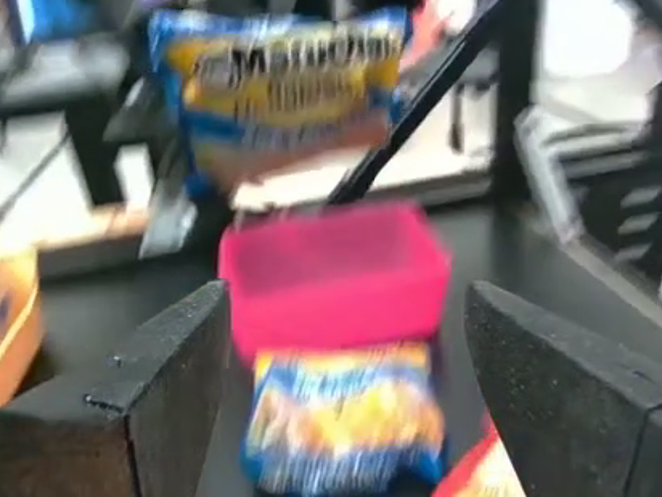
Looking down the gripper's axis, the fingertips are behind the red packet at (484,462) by 123mm.
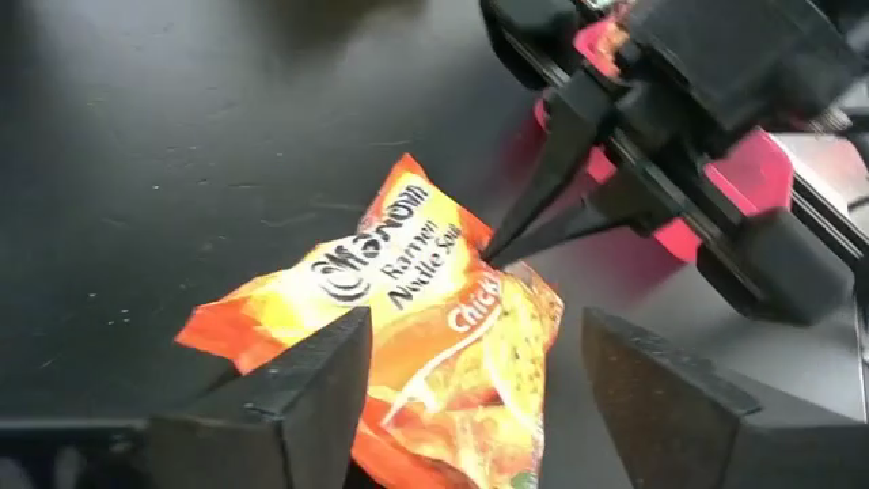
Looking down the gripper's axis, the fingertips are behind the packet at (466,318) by 57mm.
